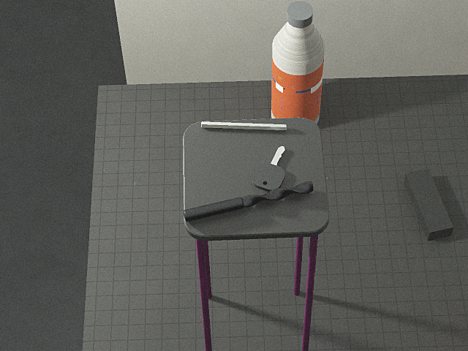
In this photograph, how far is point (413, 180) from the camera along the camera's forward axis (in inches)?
52.36

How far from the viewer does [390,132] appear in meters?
1.395

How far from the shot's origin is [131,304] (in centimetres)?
126.0

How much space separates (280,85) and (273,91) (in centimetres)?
2.8

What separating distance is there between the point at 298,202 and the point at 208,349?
25.3 centimetres

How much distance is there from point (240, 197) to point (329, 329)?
1.113 feet

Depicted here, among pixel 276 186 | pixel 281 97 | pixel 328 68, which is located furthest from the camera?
pixel 328 68

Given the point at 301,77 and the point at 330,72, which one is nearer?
the point at 301,77

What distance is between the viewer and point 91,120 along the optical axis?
2.398 metres

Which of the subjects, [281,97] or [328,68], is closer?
[281,97]

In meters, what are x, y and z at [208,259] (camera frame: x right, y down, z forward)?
(-0.028, 0.091, 1.191)

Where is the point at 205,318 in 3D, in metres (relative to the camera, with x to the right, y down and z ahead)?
(-0.028, 0.141, 1.085)

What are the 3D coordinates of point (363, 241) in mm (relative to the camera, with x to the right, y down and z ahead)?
(153, 79, 1303)

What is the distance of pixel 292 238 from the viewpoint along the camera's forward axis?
1307 millimetres

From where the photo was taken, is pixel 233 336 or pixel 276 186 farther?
pixel 233 336

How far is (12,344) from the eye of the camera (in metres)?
2.092

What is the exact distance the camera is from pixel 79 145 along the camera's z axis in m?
2.360

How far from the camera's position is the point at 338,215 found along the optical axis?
1.325 m

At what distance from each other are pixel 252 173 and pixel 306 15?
0.333 m

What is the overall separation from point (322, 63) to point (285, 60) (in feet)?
0.167

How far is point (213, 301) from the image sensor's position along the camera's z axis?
4.136ft

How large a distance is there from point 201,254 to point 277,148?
118 millimetres

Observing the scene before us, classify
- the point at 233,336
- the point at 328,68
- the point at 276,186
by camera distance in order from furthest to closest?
1. the point at 328,68
2. the point at 233,336
3. the point at 276,186
